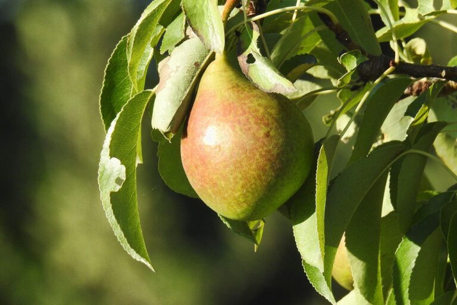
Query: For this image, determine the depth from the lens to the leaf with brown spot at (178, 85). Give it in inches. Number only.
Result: 19.8
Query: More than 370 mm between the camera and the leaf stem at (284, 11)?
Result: yes
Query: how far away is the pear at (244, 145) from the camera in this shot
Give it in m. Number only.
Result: 0.482
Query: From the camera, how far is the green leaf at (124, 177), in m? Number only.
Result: 0.513
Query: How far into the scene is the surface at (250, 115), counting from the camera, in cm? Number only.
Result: 48.4
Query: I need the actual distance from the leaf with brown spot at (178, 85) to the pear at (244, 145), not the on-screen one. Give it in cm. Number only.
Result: 5.0
